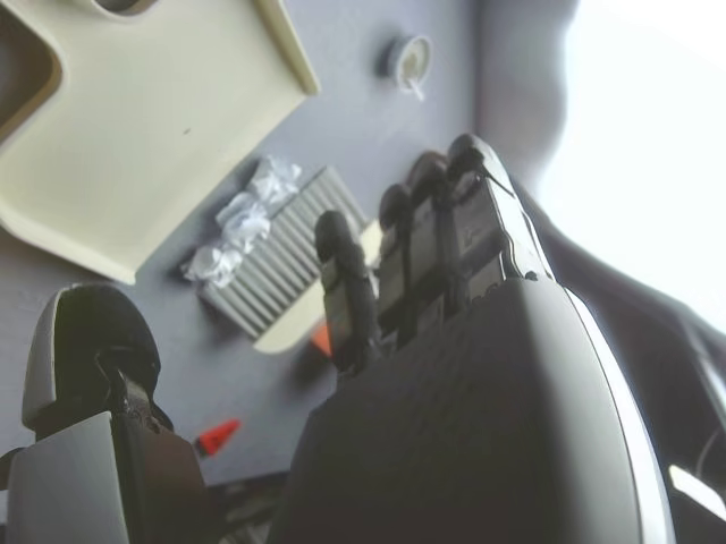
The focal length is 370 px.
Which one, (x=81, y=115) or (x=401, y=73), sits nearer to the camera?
(x=81, y=115)

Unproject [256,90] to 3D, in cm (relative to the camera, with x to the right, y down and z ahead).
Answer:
(-8.1, -12.3, 22.9)

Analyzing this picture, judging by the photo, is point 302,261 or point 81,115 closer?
point 81,115

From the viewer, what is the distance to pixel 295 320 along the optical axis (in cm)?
34.3

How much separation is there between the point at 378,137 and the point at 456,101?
0.119 metres

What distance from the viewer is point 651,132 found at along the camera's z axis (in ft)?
1.099

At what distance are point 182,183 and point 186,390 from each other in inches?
8.05

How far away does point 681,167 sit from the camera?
34.0cm

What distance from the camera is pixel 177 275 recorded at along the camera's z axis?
10.42 inches

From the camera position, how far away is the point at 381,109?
0.326m

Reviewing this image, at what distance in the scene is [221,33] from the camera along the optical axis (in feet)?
0.650

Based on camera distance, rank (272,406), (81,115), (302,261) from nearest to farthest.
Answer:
(81,115) < (302,261) < (272,406)

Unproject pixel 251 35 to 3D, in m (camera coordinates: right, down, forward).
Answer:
(-0.078, -0.144, 0.210)

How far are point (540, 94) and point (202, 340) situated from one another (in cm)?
39.7

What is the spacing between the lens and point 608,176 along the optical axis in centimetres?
39.5

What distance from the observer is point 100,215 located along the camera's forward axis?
7.97 inches

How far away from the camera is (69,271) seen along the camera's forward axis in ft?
0.679

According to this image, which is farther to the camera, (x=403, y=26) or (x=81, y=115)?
(x=403, y=26)

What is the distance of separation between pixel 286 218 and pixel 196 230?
0.239ft

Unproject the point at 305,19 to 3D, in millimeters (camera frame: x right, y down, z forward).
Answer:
(-51, -168, 231)

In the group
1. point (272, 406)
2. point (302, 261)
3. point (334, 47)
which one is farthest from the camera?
point (272, 406)

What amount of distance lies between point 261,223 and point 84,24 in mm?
136

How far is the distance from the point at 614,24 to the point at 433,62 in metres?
0.146
